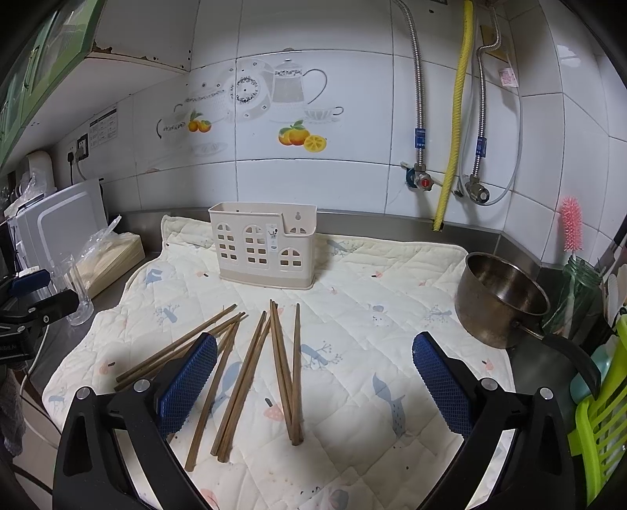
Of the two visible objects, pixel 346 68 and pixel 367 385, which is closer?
pixel 367 385

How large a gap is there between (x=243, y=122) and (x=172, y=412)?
0.53 m

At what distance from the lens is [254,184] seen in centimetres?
50.3

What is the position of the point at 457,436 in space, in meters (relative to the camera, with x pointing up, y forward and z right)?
(-0.189, 0.183, 0.162)

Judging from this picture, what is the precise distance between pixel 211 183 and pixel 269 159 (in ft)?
0.51

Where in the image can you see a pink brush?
[572, 251]

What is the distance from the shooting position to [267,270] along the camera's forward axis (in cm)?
43.2

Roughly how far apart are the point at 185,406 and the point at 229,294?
0.37 m

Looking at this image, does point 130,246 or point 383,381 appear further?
point 130,246

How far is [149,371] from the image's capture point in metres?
0.25

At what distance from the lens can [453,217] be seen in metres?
0.48

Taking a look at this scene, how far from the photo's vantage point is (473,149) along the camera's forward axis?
37.6cm

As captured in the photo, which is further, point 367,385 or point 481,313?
point 481,313

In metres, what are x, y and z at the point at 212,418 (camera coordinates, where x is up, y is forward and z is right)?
(-0.168, 0.212, -0.111)

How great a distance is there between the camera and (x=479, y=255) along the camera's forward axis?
15.06 inches

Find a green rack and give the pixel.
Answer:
(600, 412)

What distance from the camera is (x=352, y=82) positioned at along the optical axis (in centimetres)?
37.2

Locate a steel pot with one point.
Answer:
[502, 300]

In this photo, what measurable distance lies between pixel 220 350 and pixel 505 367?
42.6 centimetres

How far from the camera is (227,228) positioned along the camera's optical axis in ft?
1.33
